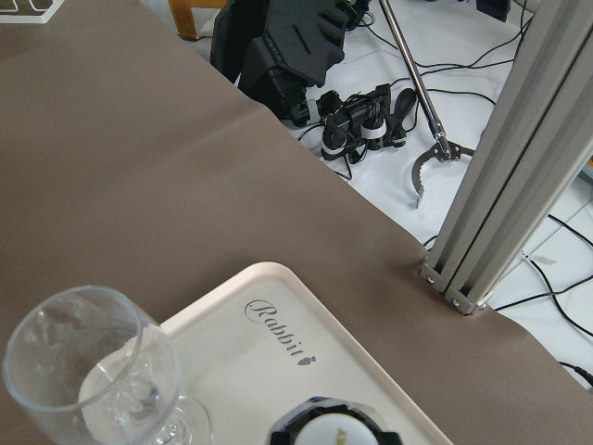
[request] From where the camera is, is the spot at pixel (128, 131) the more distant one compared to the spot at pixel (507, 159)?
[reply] Yes.
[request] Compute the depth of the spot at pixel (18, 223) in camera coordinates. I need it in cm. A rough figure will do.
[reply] 50
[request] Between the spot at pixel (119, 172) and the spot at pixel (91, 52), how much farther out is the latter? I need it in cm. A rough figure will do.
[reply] 17
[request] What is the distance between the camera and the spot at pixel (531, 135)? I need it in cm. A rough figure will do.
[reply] 27
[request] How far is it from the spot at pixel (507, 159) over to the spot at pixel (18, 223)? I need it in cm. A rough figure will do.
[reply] 51
